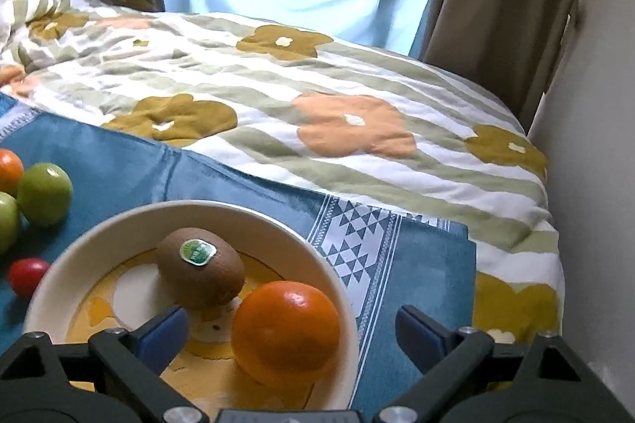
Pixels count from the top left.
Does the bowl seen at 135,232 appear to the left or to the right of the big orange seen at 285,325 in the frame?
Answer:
Left.
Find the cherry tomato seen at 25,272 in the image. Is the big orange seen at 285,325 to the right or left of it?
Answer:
Right.
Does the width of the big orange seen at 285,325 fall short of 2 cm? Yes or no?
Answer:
No.
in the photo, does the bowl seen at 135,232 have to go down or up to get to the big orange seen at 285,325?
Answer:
Down.
